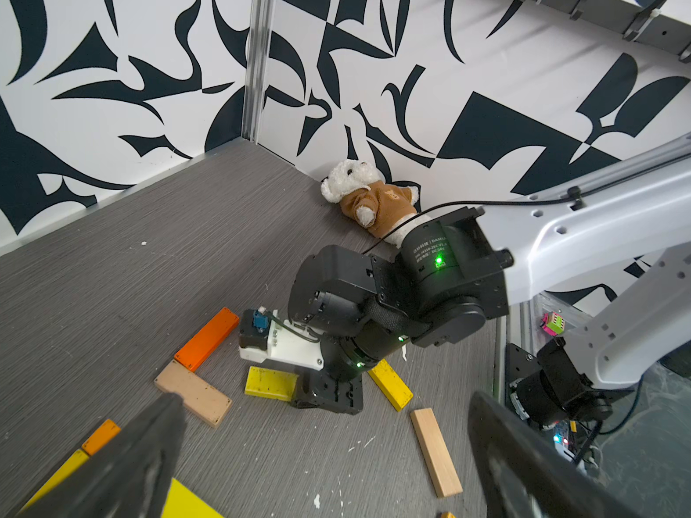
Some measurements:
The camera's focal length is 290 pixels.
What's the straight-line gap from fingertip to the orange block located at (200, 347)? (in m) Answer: 0.341 m
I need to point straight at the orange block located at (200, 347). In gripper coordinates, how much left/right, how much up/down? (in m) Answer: 0.155 m left / 0.201 m down
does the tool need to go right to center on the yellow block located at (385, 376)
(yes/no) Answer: Yes
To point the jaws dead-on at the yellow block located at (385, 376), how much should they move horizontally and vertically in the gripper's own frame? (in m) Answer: 0.099 m right / 0.268 m down
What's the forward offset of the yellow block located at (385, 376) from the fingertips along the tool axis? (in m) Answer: 0.241 m
